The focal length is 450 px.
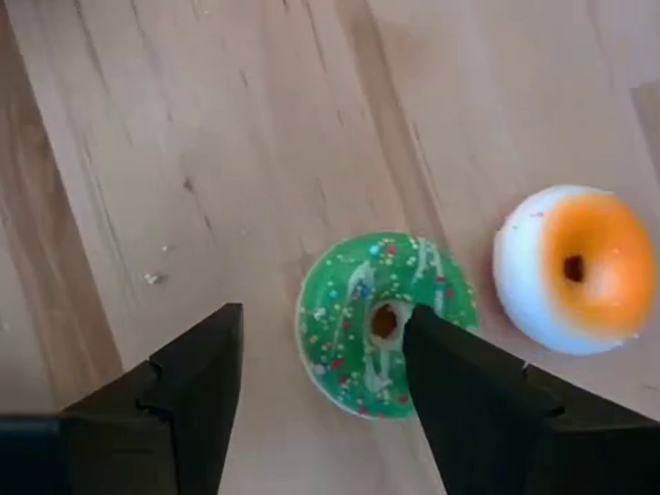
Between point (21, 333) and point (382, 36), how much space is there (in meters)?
0.120

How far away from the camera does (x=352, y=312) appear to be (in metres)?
0.103

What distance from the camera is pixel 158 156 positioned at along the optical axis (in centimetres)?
10.7

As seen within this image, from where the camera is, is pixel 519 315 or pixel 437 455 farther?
pixel 519 315

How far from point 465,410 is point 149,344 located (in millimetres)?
72

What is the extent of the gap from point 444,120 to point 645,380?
10.1 centimetres

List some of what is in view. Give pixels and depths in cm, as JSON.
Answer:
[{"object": "small green sprinkled donut", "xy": [377, 323], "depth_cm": 10.5}, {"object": "small orange-iced donut", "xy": [575, 268], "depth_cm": 12.1}]

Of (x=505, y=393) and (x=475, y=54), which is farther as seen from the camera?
(x=475, y=54)

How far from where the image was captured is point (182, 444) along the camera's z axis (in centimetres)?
5.9

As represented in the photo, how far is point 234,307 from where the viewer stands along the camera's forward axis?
10.2 centimetres

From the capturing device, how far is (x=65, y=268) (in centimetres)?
10.0

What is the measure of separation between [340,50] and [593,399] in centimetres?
10.0

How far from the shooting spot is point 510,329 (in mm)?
131

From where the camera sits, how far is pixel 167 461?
54 mm

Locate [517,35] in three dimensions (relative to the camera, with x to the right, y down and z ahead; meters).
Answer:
(0.056, -0.064, 0.138)

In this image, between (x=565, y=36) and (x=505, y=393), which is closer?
(x=505, y=393)

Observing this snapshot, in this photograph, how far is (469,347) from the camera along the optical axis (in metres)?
0.084

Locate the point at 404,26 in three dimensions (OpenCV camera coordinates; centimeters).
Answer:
(2.1, -6.2, 12.8)
